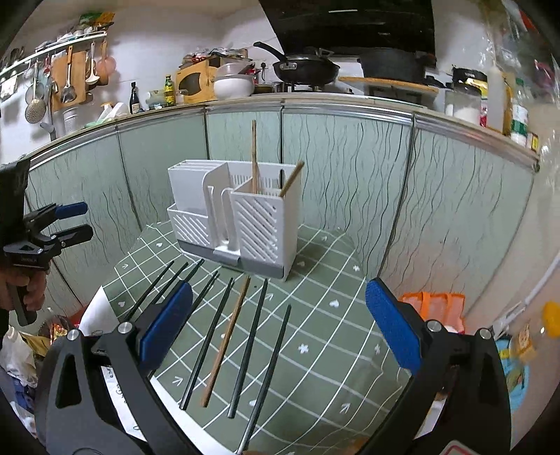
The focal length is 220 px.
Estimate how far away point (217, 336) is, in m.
0.271
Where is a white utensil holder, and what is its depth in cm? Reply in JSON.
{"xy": [220, 222], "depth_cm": 34.8}
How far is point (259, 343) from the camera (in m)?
0.265
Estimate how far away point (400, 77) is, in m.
0.558
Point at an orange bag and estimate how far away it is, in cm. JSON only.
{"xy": [444, 308], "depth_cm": 47.9}
